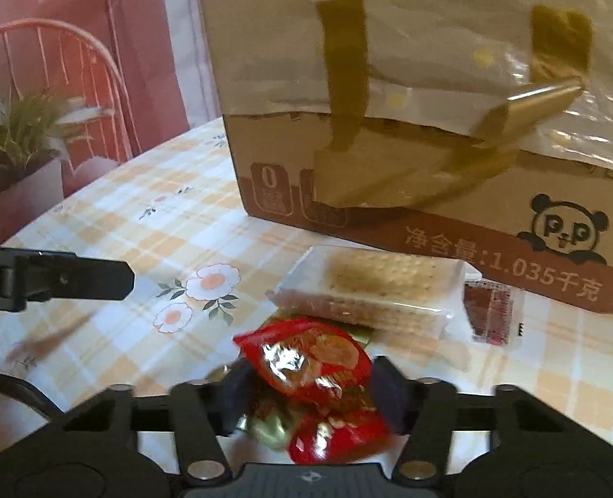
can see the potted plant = true
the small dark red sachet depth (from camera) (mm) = 182
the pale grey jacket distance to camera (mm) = not in the image
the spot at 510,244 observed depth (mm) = 182
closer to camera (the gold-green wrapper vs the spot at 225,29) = gold-green wrapper
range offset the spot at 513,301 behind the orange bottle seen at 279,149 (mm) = orange bottle not found
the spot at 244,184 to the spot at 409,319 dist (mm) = 176
